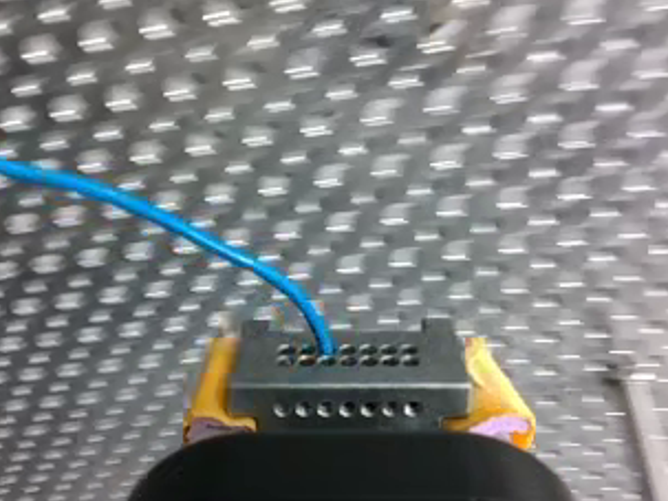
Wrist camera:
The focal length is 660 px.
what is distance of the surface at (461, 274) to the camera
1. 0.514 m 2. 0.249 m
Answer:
2.
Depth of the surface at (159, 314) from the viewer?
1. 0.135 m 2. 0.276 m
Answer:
2.
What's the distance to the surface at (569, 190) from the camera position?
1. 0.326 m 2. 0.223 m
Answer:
2.
